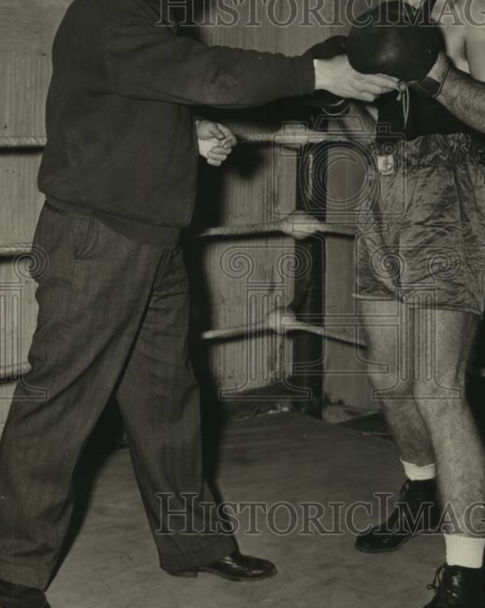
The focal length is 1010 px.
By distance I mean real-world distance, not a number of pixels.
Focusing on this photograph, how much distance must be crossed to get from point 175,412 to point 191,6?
1593mm

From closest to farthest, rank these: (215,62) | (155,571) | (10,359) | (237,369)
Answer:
(215,62), (155,571), (10,359), (237,369)

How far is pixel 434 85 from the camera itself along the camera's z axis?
6.55ft

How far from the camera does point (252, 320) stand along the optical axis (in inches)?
145

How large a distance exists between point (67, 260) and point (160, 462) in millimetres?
540

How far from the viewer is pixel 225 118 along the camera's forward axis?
342 cm

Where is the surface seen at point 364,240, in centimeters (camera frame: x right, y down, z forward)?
(29, -15, 240)

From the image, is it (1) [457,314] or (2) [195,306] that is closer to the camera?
(1) [457,314]

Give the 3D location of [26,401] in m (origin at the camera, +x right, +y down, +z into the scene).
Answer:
(-0.46, 0.21, 2.16)

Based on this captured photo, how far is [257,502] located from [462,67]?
1.34m

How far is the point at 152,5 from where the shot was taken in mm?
2146

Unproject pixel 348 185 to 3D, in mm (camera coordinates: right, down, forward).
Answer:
(377, -419, 3565)

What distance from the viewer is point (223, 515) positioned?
276 cm

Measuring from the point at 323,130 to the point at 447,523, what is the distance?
64.6 inches

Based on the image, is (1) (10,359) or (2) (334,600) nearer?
(2) (334,600)

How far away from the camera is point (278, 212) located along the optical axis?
3655mm

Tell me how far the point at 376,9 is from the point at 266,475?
1.52m

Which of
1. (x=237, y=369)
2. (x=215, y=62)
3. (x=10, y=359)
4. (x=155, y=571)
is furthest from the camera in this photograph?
(x=237, y=369)

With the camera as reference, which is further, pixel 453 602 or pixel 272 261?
pixel 272 261

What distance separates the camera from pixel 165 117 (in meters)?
2.15

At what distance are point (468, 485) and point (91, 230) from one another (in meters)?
0.95

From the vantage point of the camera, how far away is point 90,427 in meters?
2.22

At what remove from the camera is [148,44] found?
1.99 m
